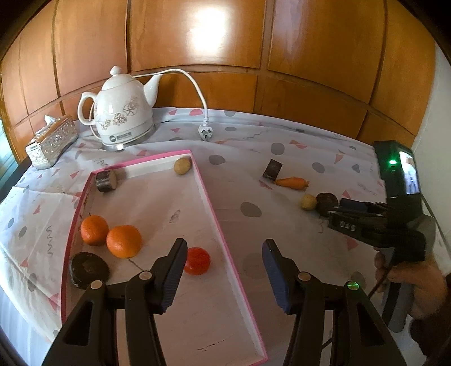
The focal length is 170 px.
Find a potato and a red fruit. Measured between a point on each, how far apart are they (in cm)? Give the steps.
Potato: pixel (182, 165), depth ≈ 26.4 cm
Red fruit: pixel (197, 260), depth ≈ 15.4 cm
Gap in the image plane ≈ 11.6 cm
Depth gap = 26.4 - 15.4 = 11.0 cm
Straight-line distance = √(gap in the image plane² + depth gap²) = √(11.6² + 11.0²) = 16.0 cm
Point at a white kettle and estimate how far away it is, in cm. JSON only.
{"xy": [121, 113], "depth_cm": 28.7}
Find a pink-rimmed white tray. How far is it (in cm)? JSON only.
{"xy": [211, 215], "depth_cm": 19.5}
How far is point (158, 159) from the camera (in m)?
0.27
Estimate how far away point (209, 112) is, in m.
0.42
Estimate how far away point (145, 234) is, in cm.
19.2
